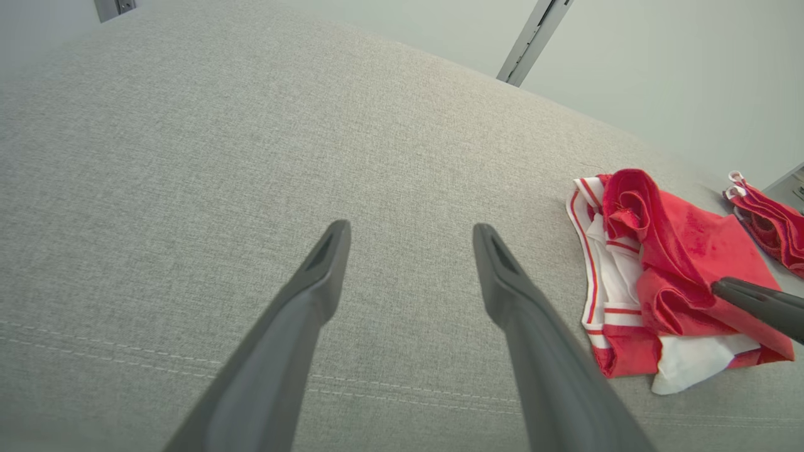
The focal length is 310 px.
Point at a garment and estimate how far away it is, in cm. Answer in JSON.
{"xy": [684, 252], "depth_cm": 21.6}
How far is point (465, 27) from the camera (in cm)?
76.7
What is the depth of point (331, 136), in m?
0.26
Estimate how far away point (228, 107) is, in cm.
24.4
